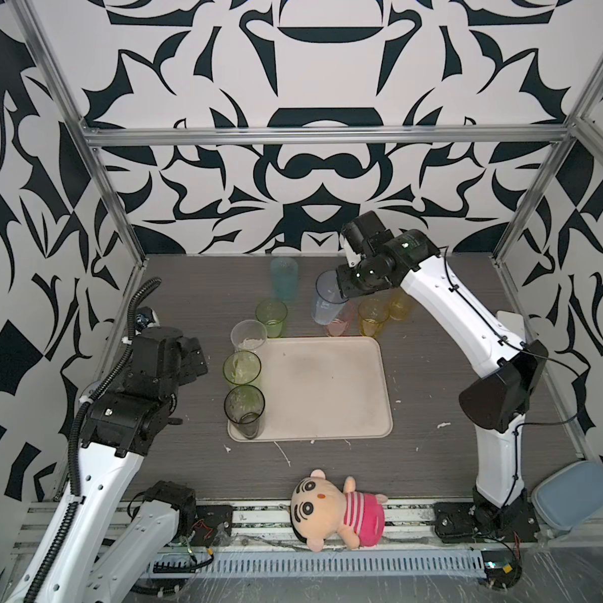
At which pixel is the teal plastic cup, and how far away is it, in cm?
(283, 271), 108.9 cm
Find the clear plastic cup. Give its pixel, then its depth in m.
(246, 334), 0.906 m
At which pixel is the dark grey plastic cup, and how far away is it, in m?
(244, 411), 0.873 m
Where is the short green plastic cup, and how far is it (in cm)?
(273, 314), 107.1 cm
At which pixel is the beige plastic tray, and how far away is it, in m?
(316, 389), 0.936 m
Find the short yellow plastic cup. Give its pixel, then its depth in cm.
(371, 315), 105.9 cm
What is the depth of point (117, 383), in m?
0.520
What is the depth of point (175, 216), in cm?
117.6
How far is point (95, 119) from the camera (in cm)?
93.2
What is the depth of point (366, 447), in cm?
85.9
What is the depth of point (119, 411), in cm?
46.9
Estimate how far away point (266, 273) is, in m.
1.013
